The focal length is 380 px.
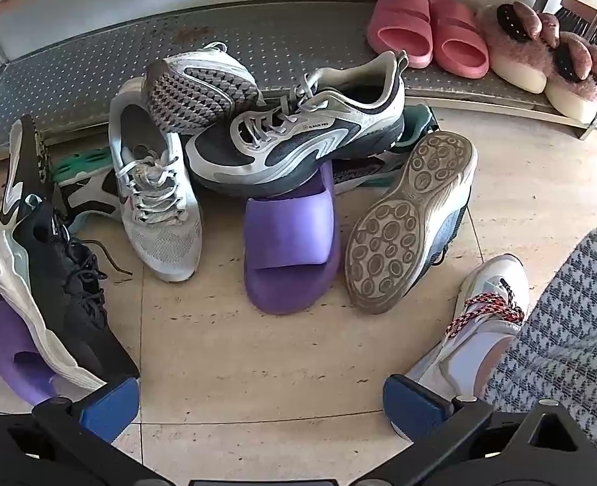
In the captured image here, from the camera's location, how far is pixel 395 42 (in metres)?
0.54

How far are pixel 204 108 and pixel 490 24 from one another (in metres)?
0.54

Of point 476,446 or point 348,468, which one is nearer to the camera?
point 476,446

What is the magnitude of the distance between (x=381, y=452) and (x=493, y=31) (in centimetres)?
67.8

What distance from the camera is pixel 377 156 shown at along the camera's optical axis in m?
0.49

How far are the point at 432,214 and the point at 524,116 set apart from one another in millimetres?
302

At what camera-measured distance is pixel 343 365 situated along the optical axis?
40.9cm

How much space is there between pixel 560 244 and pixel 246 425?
514mm

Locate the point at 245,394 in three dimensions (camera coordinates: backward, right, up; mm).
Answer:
(-392, -57, -166)

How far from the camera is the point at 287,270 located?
0.42m

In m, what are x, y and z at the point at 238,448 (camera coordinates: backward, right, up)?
(-0.367, -0.063, -0.224)

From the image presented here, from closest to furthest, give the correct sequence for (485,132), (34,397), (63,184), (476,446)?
(476,446)
(34,397)
(63,184)
(485,132)

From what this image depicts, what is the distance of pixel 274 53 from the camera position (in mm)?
541

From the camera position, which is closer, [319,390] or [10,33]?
[319,390]

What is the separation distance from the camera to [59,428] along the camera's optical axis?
0.207 feet

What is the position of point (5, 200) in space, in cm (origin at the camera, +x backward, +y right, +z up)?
(-38.4, -37.6, 6.5)

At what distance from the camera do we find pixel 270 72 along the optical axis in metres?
0.52

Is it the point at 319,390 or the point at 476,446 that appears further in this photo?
the point at 319,390

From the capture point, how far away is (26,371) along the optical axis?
32.2cm

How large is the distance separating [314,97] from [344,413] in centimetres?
34.0

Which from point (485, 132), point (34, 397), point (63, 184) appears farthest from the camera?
point (485, 132)

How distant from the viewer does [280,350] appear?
412 millimetres

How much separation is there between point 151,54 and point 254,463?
0.62 m
